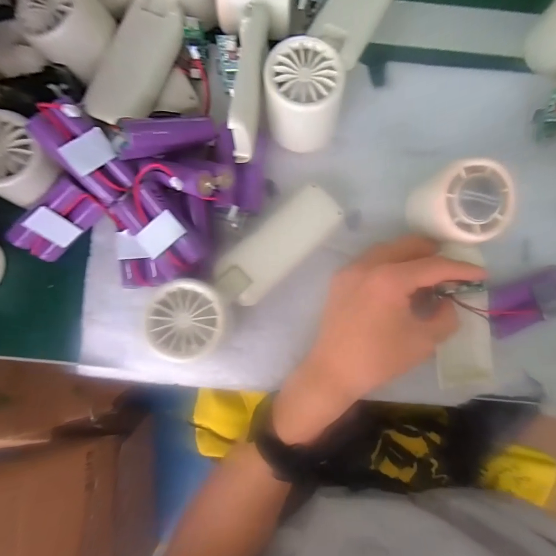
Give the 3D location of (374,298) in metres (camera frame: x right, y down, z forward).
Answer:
(0.062, 0.014, 0.204)

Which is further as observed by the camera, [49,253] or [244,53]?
[49,253]

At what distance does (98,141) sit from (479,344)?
0.317 metres

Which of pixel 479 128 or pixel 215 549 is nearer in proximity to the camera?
pixel 215 549

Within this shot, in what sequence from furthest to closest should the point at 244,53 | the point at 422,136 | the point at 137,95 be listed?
1. the point at 422,136
2. the point at 137,95
3. the point at 244,53

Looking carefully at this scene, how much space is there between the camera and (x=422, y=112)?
28.0 centimetres

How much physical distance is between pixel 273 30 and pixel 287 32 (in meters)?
0.010

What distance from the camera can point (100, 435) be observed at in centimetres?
69.5

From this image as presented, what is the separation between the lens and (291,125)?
23.9 centimetres

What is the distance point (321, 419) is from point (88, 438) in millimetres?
643

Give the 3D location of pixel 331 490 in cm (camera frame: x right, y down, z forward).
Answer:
(4.9, 19.2, 28.1)

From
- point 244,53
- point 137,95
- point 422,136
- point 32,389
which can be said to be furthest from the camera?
point 32,389

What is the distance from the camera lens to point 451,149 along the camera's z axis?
27.4 cm

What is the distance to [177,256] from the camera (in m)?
0.240

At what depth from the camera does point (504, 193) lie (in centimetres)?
21.3

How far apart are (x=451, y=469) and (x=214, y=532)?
22.2cm

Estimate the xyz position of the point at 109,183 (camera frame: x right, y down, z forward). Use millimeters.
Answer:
(-121, -67, 250)

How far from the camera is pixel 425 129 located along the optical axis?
0.278 m

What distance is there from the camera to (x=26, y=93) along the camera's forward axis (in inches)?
11.47

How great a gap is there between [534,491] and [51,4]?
0.584m

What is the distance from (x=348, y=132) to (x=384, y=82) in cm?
5.5

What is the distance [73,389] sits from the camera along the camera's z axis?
0.620 metres
